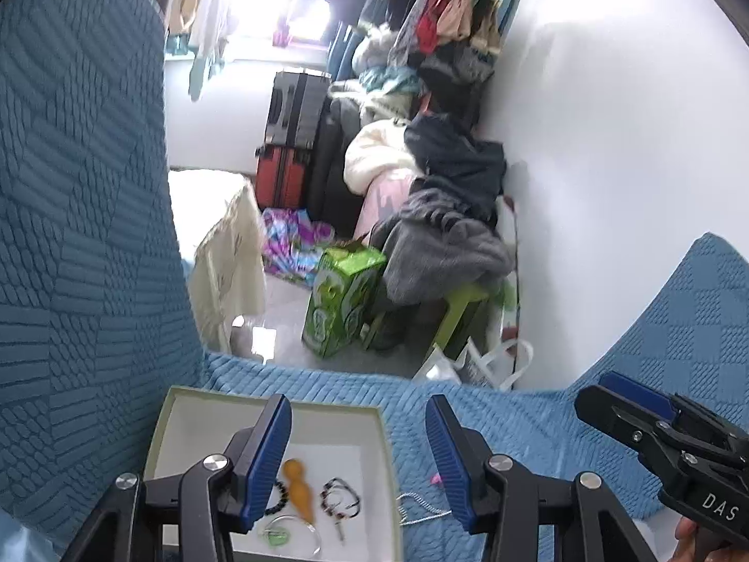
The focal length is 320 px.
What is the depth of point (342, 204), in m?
1.487
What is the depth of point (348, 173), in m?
1.230
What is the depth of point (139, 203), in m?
0.242
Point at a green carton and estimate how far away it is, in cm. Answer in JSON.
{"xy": [343, 301], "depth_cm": 91.6}
